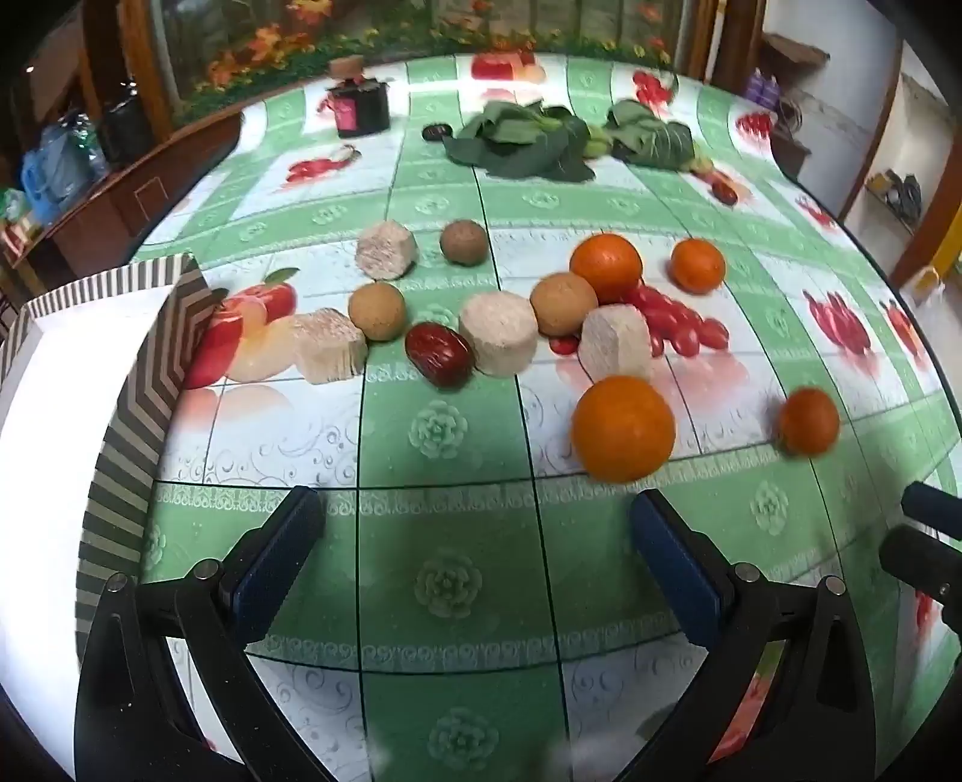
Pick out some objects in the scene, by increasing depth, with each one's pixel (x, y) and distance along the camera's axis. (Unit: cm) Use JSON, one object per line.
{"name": "orange fruit", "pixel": [623, 431], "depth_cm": 9.7}
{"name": "white yam chunk", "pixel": [615, 340], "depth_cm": 12.0}
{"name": "red date", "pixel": [441, 355], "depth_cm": 12.4}
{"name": "white yam chunk", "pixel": [329, 347], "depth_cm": 12.7}
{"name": "white yam chunk", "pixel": [499, 328], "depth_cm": 12.9}
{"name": "orange fruit", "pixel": [612, 266], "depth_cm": 13.9}
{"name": "orange fruit", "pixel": [697, 266], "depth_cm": 15.4}
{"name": "white yam chunk", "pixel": [385, 250], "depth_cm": 15.7}
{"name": "green leafy vegetable", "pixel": [507, 140], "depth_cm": 22.7}
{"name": "red date", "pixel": [721, 191], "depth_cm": 23.6}
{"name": "black jar", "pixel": [359, 104], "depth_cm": 26.4}

